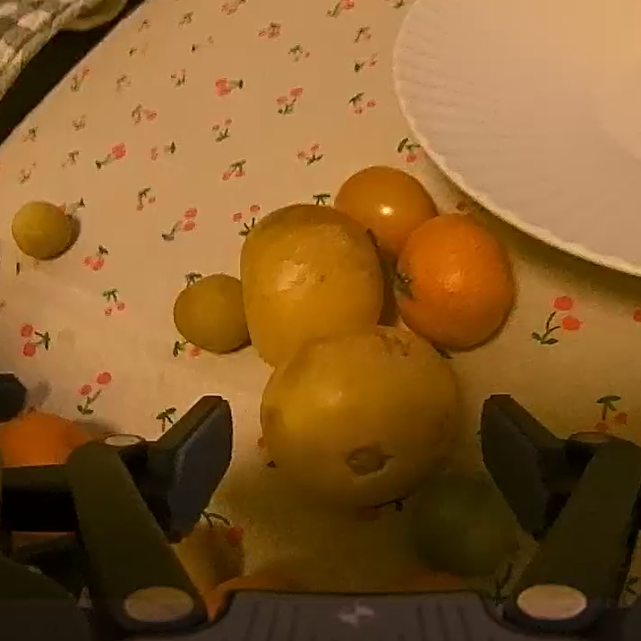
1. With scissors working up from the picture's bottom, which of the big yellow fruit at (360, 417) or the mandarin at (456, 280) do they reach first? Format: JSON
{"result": "the big yellow fruit"}
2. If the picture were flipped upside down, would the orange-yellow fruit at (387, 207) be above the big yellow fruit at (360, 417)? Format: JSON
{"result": "no"}
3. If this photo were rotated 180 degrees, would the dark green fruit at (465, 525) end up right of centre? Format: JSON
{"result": "no"}
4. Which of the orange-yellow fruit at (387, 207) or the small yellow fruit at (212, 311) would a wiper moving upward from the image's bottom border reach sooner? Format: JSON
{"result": "the small yellow fruit"}
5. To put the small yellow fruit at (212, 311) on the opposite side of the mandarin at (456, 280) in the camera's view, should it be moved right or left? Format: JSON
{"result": "right"}
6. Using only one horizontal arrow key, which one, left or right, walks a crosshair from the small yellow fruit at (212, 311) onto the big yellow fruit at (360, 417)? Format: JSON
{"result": "right"}
